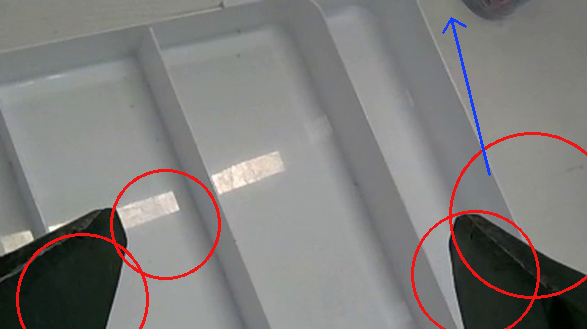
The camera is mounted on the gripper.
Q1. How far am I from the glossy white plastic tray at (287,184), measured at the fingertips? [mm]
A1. ~207 millimetres

